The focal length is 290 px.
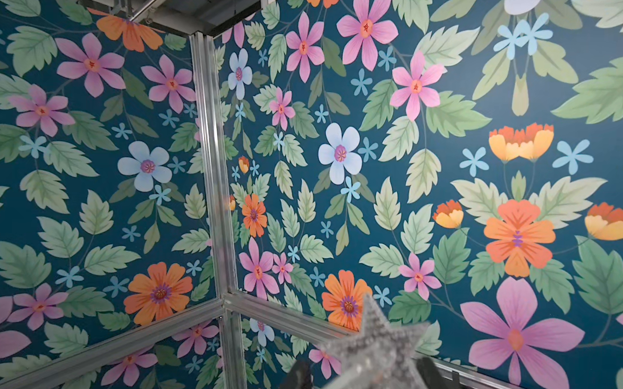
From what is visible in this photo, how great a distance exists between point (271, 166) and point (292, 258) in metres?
0.168

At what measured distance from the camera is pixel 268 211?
0.593 meters

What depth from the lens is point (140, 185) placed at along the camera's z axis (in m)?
0.605

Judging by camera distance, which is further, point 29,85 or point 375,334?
point 29,85

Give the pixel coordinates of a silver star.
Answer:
(379, 355)

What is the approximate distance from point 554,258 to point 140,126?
0.685m

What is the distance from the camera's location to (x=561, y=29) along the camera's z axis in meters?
0.247

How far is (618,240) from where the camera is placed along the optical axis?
0.748 ft

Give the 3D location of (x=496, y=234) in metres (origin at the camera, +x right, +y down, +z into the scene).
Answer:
(0.214, 0.043, 0.303)

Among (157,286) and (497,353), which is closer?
(497,353)

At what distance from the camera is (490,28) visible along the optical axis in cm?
29.1

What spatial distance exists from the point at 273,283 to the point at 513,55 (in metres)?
0.535

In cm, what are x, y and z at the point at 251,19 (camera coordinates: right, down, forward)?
(-10.4, -29.5, 56.1)

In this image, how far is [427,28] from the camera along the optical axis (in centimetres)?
33.9

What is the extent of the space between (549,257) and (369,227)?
0.227 m

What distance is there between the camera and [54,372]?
0.496 meters

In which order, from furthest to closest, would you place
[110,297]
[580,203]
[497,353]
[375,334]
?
[110,297] → [497,353] → [580,203] → [375,334]

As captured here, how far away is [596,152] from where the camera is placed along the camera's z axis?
23.4 centimetres
